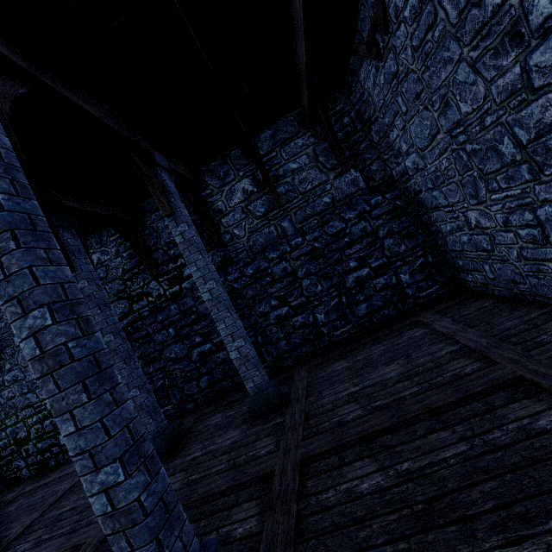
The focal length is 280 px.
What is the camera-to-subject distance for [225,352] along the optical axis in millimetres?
7441

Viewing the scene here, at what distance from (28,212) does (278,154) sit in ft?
20.4

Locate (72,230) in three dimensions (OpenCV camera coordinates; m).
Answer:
(-4.36, -0.97, 5.89)

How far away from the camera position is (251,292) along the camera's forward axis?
7.24 m

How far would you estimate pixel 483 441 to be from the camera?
2.46 meters

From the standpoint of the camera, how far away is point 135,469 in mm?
2033

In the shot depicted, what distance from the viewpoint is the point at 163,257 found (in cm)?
812

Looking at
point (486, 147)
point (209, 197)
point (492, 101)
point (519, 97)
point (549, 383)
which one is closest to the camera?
point (549, 383)

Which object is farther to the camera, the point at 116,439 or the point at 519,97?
the point at 519,97

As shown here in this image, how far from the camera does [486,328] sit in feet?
14.1

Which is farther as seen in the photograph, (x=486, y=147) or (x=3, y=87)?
(x=486, y=147)

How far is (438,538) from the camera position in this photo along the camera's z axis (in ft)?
6.26

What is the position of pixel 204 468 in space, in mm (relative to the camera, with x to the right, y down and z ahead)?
(-1109, 3004, 4301)

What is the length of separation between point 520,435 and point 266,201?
660 centimetres

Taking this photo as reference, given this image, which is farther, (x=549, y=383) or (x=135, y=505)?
(x=549, y=383)

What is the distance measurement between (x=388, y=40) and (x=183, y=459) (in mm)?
8180

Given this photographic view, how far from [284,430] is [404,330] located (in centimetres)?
326

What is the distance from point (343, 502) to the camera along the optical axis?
8.38 feet

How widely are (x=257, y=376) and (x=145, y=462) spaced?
3.15m

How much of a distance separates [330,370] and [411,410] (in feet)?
8.11

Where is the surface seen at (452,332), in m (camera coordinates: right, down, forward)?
(2.96, 0.95, 4.63)

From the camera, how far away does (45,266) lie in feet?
6.93

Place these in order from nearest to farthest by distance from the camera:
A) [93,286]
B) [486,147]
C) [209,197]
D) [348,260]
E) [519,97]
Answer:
[519,97], [486,147], [93,286], [348,260], [209,197]
